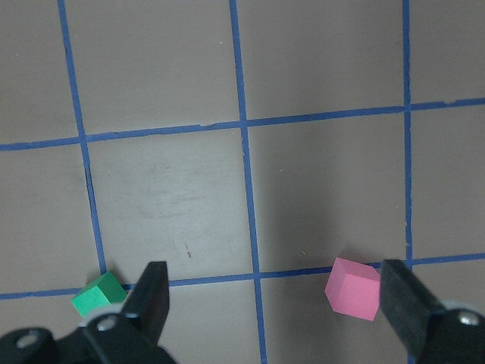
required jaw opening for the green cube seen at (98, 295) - 0.042 m
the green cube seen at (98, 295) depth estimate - 0.511 m
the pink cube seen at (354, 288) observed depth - 0.492 m
